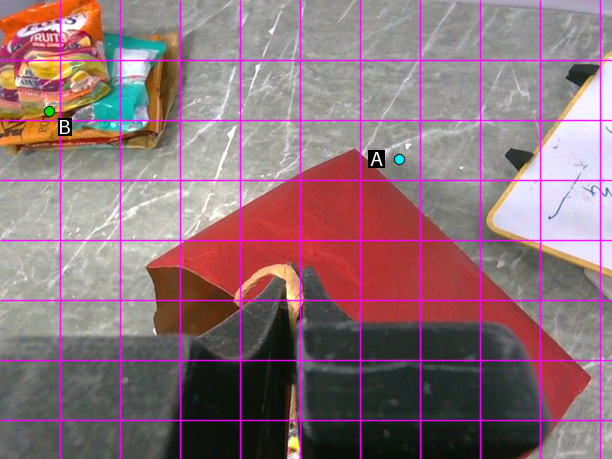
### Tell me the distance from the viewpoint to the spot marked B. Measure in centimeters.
52.2cm

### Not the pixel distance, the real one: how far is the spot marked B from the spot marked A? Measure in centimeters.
49.3cm

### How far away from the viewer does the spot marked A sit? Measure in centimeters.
51.3cm

